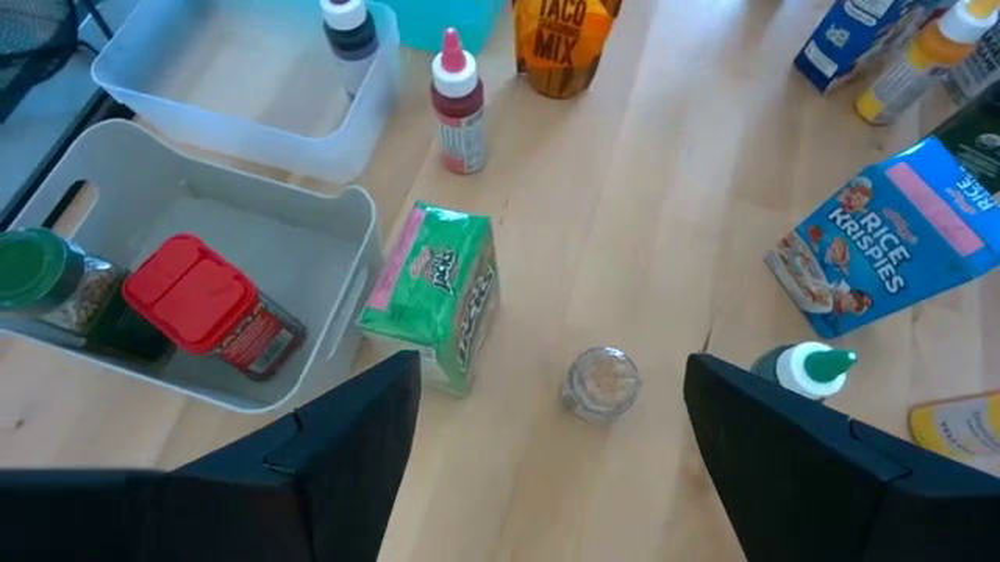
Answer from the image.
Operator: As the wrist camera sees it, which direction, right or left, brings the gripper toward contact with the small round jar near 602,383?
Robot: Right
Operator: If the red-capped bottle near 457,86 were slid left in the camera's view with the gripper held still, would the two get closer?
Robot: No
